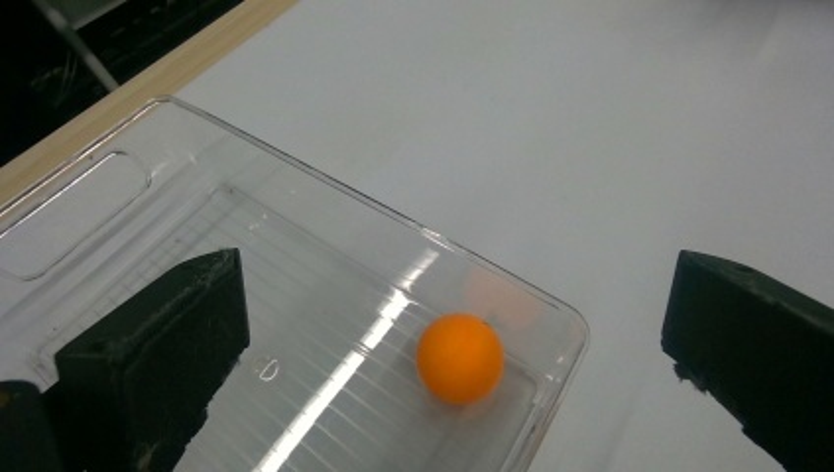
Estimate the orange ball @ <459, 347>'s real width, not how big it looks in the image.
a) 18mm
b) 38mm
b
